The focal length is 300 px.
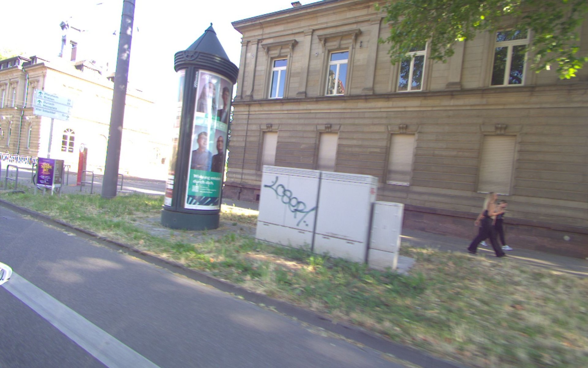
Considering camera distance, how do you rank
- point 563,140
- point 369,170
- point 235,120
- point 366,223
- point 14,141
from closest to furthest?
point 366,223 < point 563,140 < point 369,170 < point 235,120 < point 14,141

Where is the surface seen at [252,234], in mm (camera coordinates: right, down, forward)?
(-1144, 1076, 7990)

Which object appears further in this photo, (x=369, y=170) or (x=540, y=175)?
(x=369, y=170)

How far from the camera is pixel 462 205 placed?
11561mm

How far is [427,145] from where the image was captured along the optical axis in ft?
40.1

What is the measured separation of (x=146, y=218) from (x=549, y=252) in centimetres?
1293

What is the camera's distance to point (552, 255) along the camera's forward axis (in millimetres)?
9805

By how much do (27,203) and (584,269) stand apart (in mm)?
15234

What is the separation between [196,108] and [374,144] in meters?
8.25

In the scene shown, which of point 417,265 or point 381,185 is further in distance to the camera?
point 381,185

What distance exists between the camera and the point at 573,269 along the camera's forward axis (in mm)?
7752

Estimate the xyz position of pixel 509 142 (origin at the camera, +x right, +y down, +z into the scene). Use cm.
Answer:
(788, -178, 1112)

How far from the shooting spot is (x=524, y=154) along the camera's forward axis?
34.9ft

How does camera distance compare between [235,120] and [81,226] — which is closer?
[81,226]

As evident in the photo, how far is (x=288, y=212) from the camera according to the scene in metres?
6.40

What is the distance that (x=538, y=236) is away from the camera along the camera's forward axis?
10303mm

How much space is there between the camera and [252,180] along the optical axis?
1666cm

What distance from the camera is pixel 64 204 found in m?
8.86

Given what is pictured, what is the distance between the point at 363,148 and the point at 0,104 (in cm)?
4635

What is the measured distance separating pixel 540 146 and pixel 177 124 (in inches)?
465

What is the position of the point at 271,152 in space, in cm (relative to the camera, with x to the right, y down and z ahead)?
(-130, -205, 1643)

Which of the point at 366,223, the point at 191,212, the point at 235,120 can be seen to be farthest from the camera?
the point at 235,120

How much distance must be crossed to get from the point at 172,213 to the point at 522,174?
11553mm
